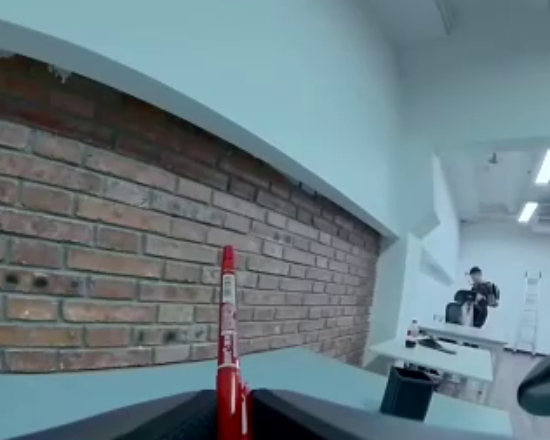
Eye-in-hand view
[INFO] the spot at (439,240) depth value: 3.16 m
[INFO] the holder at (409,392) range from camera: 0.48 m
